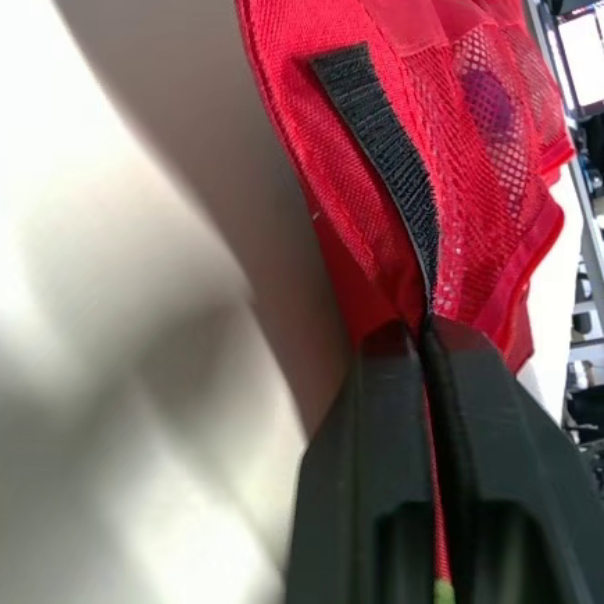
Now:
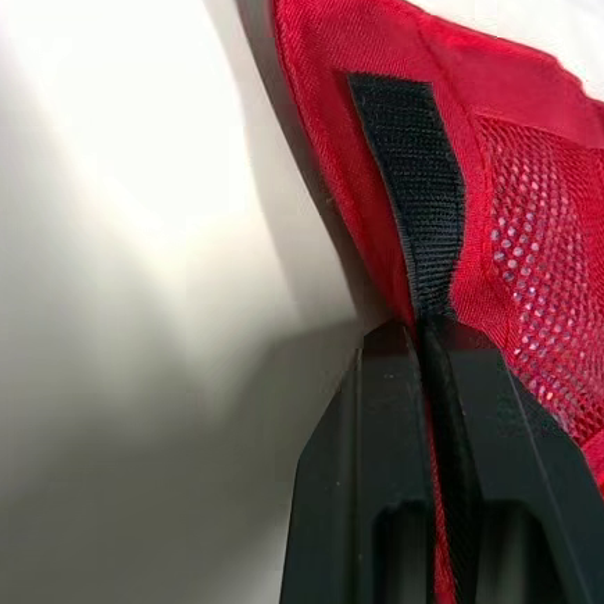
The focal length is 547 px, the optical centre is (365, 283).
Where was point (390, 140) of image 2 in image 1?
moved
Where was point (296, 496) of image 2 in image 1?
on the gripper
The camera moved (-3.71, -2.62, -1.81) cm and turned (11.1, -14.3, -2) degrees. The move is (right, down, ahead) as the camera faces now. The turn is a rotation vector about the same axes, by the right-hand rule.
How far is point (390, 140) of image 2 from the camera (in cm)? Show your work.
In image 1: it moved, so can't triangulate
Depth by eye ≈ 10.0 cm
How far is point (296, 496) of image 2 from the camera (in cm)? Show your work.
In image 1: it moves with the camera, so can't triangulate
Depth by eye ≈ 6.2 cm
